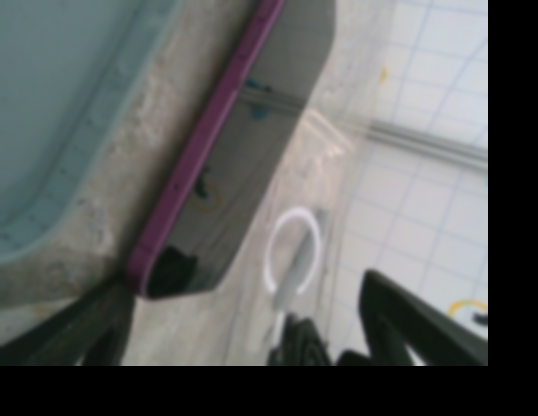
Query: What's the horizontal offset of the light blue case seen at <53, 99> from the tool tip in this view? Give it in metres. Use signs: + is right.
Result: -0.04
